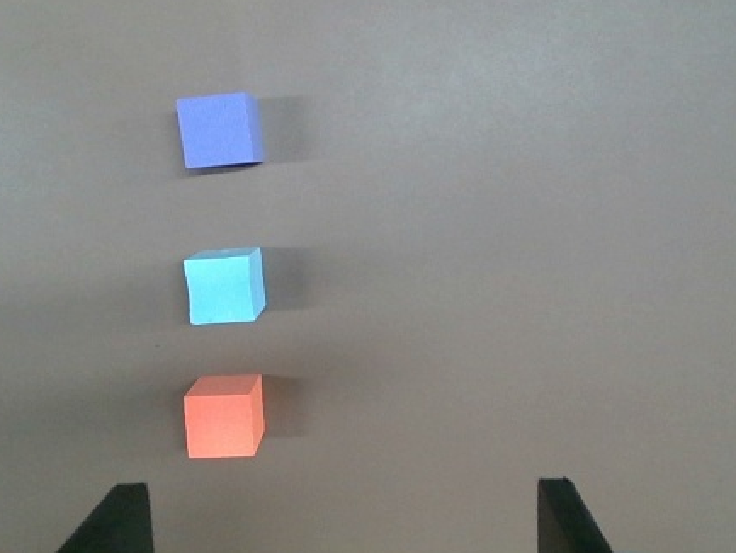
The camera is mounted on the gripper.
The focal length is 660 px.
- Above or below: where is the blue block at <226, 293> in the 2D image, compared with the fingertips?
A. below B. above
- B
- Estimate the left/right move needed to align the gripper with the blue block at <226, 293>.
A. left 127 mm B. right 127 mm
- A
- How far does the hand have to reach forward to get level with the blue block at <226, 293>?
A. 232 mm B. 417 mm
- B
